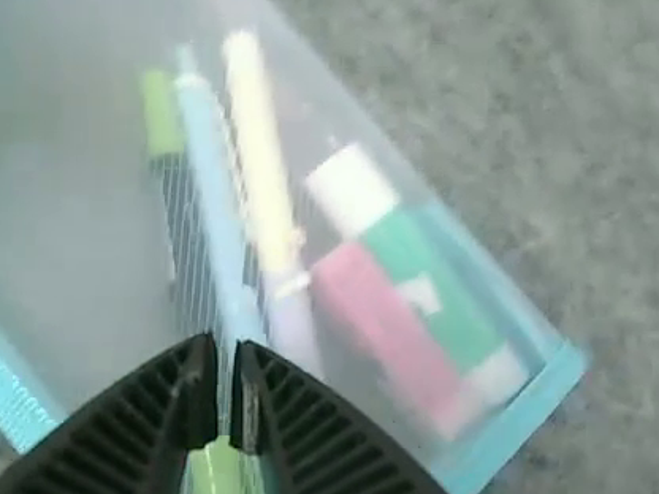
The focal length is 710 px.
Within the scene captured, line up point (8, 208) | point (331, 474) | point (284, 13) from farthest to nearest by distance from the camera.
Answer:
point (284, 13) > point (8, 208) > point (331, 474)

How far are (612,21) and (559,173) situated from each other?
0.239ft

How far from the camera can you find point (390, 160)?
0.749 ft

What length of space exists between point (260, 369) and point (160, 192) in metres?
0.096

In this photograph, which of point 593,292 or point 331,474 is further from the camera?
point 593,292

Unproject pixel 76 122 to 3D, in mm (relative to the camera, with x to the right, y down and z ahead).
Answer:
(-73, -36, 203)

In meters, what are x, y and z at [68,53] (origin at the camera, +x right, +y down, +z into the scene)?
(-0.077, -0.058, 0.208)

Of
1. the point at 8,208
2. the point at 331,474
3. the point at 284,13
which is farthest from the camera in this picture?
the point at 284,13

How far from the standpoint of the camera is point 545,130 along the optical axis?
25.2 cm

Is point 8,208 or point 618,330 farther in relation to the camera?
point 618,330

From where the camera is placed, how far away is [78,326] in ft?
0.608

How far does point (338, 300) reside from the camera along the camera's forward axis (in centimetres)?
20.9

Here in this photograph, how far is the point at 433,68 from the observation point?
24.6 cm

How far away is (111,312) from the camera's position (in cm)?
19.0

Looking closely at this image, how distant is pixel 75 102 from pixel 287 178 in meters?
0.066

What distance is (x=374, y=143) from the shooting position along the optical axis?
0.751 ft

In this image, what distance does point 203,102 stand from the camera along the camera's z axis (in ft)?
0.700

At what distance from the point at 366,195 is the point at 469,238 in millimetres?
36

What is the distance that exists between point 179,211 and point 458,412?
0.319 feet

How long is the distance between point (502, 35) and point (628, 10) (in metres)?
0.059

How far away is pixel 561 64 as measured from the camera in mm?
264

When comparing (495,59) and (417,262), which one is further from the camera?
(495,59)

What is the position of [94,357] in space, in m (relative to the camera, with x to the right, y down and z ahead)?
(-0.062, 0.029, 0.184)
